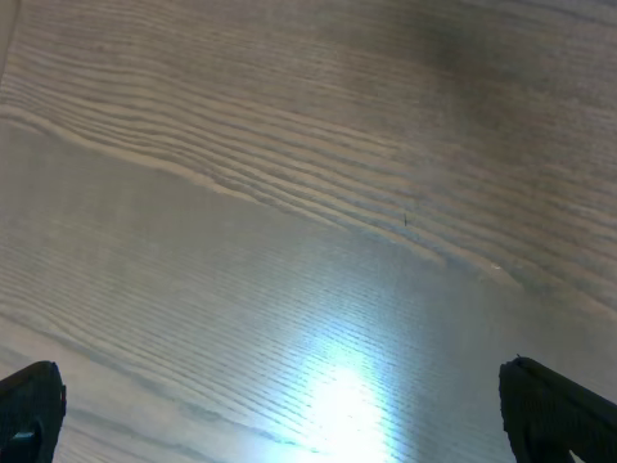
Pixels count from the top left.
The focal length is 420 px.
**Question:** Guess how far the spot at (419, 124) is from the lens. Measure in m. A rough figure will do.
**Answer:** 0.33

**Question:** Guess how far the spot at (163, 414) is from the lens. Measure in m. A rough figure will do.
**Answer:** 0.38

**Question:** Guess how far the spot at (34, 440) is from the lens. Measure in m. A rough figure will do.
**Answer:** 0.08

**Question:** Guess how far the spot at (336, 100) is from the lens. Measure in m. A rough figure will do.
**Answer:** 0.34

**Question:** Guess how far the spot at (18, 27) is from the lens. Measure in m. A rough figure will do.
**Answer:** 0.40

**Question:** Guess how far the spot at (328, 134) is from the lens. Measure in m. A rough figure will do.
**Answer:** 0.34

